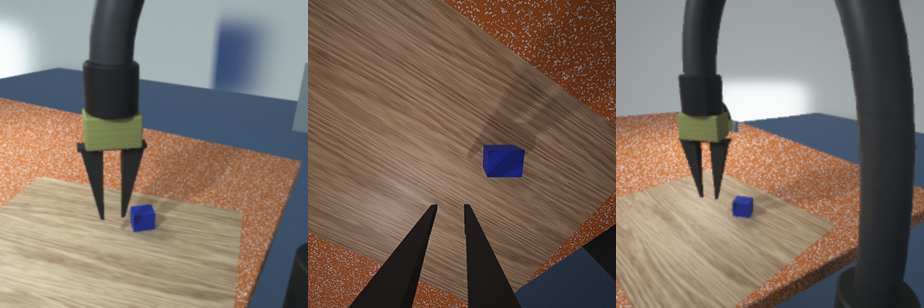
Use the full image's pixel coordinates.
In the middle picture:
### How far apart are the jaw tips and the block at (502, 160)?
Roughly 2.5 inches.

